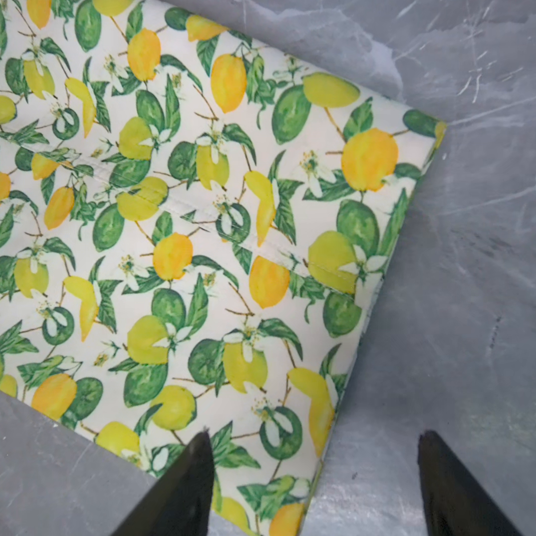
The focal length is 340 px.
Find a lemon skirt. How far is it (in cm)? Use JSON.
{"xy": [127, 210], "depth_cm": 17.7}
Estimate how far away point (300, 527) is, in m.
0.133
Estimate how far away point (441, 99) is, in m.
0.161
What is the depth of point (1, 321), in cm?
18.4
